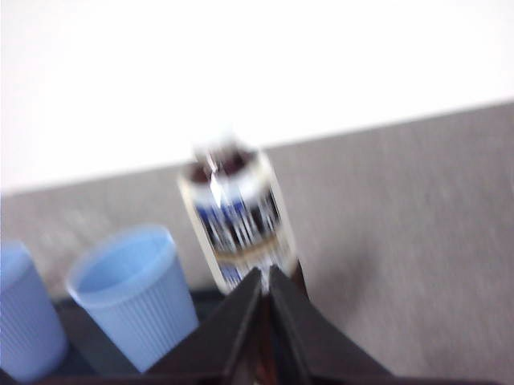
Q: Is the dark bottle seen at (238, 217) on the left or right of the gripper as seen in the photo? Reply in plain English.
A: Relative to the end effector, the dark bottle seen at (238, 217) falls on the left.
Q: State the lateral offset of the cup seen at (135, 293) with respect to the gripper tips. Reply in plain English.
A: To line the gripper up with the cup seen at (135, 293), it needs to move 9.1 cm to the left.
Q: Forward distance along the gripper's axis, fingertips to the dark bottle seen at (238, 217)? Reply in plain English.
A: Along the gripper's pointing direction, the dark bottle seen at (238, 217) lies ahead of the fingertips by 8.4 cm.
Q: tcp to the cup seen at (135, 293) along the approach axis, how far
Reply in plain English.
A: The approach-axis offset between the TCP and the cup seen at (135, 293) is 10.8 cm.
